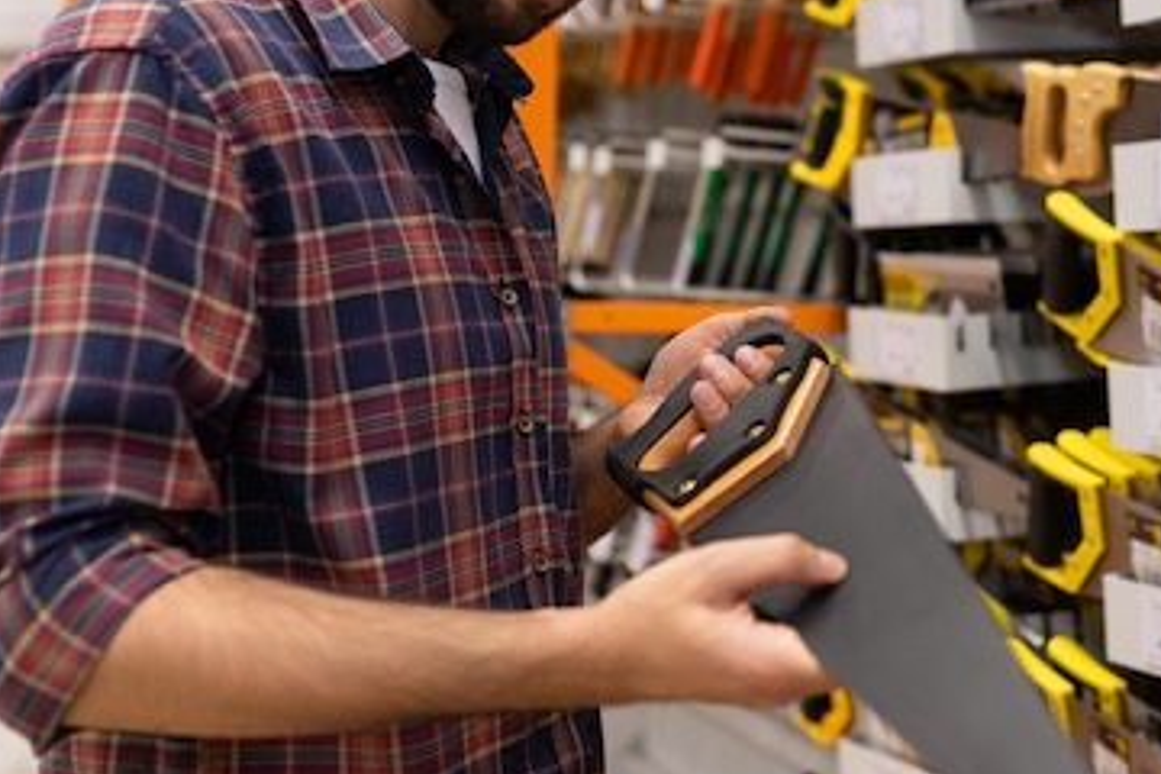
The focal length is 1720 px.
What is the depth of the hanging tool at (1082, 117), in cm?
222.3
